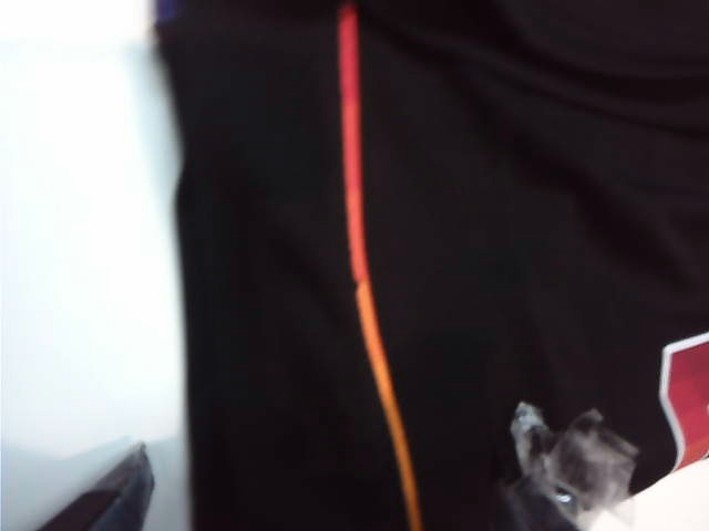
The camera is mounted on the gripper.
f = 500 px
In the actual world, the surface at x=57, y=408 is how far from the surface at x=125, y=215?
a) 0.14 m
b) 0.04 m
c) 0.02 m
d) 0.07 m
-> b) 0.04 m
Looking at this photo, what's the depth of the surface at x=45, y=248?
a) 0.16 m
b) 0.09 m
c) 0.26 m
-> b) 0.09 m
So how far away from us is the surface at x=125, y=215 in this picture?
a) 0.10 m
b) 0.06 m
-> a) 0.10 m
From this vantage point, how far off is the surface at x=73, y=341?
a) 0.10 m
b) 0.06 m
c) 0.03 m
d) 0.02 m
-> a) 0.10 m
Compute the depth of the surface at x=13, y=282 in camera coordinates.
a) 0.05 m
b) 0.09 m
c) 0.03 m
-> b) 0.09 m
